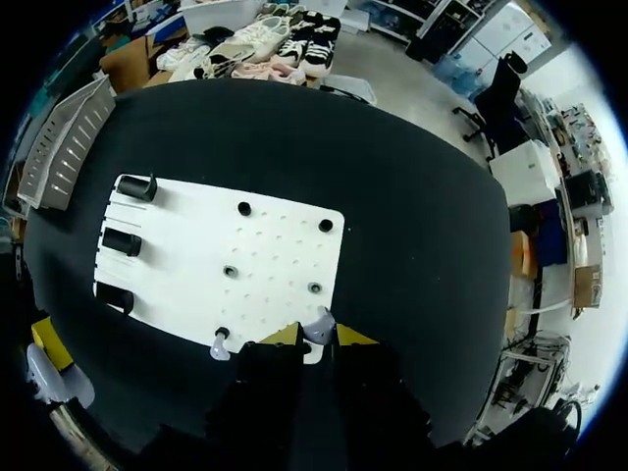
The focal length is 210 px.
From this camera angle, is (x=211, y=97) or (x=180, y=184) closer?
(x=180, y=184)

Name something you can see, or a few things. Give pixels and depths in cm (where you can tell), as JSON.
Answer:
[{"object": "white board", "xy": [187, 246], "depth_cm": 17.7}, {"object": "grey earbud", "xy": [321, 322]}]

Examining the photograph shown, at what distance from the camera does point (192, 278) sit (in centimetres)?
17.4

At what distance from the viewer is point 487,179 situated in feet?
0.98

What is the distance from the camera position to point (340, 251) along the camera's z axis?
0.21 m

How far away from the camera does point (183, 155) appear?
0.632 ft

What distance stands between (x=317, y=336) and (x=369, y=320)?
0.395 feet

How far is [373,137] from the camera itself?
245 millimetres

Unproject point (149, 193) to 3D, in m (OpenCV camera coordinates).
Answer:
(-0.173, -0.054, 0.156)

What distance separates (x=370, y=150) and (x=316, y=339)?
0.23 m

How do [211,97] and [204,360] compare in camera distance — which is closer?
[204,360]

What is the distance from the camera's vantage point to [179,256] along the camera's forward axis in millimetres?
173

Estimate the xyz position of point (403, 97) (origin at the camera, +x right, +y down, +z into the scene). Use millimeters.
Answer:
(729, -1271, 1320)

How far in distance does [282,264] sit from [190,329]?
118 millimetres

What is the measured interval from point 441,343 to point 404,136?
30.2 centimetres

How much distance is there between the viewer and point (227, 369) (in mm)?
175

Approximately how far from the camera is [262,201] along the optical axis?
0.646 feet

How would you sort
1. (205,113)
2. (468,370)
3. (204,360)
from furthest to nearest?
(468,370) > (205,113) > (204,360)
